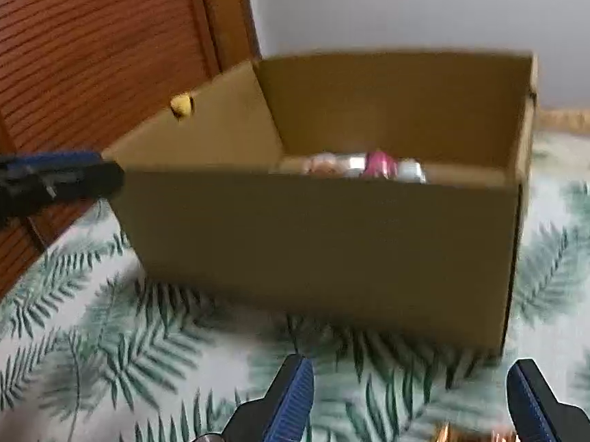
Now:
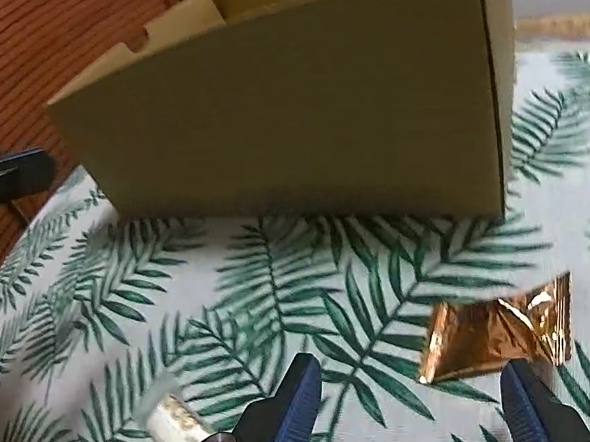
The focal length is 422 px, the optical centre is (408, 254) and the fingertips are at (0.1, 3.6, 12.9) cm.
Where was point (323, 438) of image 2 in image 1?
out of view
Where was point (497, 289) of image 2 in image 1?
[489, 420]
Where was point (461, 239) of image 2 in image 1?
[464, 369]
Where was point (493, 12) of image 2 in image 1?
[524, 195]
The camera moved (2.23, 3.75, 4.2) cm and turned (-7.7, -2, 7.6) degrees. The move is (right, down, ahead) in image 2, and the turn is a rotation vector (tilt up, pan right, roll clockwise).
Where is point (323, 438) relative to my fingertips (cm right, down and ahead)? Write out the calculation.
In image 1: out of view, so can't triangulate
Depth ≈ 15.1 cm
Right of the camera ≈ -3.3 cm
Down from the camera ≈ 7.2 cm
Offset = (right, down, depth) - fingertips = (-3.3, 7.2, 15.1) - (0.1, 3.6, 12.9) = (-3.4, 3.6, 2.2) cm
Would closing now pinch that exact spot? no
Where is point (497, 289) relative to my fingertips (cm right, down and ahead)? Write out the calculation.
In image 1: (489, 420)
Lens distortion: too large to triangulate
Depth ≈ 18.0 cm
Right of the camera = (x - centre x) · depth / focal length = (497 - 408) · 18.0 / 422 = 3.8 cm
Down from the camera = (y - centre y) · depth / focal length = (289 - 254) · 18.0 / 422 = 1.5 cm
Offset = (right, down, depth) - fingertips = (3.8, 1.5, 18.0) - (0.1, 3.6, 12.9) = (3.7, -2.1, 5.1) cm
Would closing now pinch that exact spot? no
